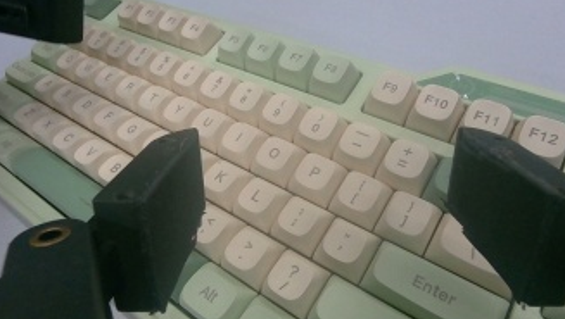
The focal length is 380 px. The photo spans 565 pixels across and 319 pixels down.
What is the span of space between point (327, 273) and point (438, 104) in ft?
0.247

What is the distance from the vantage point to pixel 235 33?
191 mm

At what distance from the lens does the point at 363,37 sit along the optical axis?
0.229 metres

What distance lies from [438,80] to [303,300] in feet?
0.347

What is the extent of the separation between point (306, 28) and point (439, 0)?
0.087m

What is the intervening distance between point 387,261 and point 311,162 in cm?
4.6

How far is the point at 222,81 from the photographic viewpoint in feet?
0.582

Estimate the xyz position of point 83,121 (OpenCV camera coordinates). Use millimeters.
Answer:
(-100, -19, 194)

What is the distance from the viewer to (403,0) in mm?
242

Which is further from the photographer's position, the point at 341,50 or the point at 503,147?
the point at 341,50

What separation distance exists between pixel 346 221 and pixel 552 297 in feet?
0.225

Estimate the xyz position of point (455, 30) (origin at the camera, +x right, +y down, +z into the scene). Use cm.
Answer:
(10.3, -7.7, 21.7)

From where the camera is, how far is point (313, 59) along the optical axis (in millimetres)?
170

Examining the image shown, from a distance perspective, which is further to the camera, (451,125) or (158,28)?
(158,28)

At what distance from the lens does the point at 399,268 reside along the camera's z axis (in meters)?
0.117

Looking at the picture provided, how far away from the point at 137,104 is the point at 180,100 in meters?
0.026

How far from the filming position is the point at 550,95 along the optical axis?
0.141 metres

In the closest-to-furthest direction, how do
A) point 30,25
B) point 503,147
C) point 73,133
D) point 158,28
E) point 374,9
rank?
point 503,147 → point 30,25 → point 73,133 → point 158,28 → point 374,9

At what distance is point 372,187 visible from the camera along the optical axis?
0.134 metres

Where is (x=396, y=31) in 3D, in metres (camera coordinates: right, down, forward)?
(0.070, -0.079, 0.227)

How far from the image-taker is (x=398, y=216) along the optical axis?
126 mm

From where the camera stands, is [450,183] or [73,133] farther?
[73,133]

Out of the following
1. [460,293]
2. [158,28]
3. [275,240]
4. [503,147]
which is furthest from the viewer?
[158,28]
